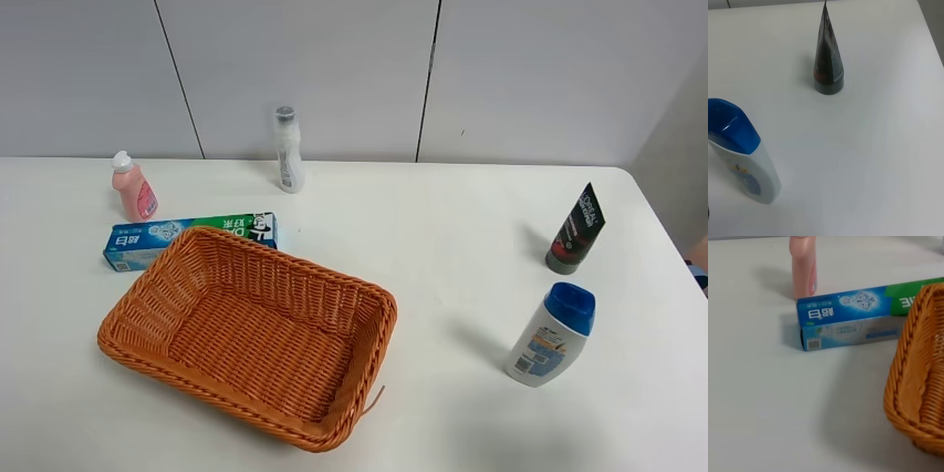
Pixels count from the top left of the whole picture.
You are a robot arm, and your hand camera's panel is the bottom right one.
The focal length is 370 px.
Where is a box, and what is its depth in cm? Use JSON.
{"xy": [868, 314], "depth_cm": 45.0}
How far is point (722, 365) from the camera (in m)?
0.463
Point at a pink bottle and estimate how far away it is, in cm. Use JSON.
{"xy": [803, 262], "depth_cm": 49.2}
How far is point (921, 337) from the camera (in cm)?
37.8
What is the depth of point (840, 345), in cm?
47.6
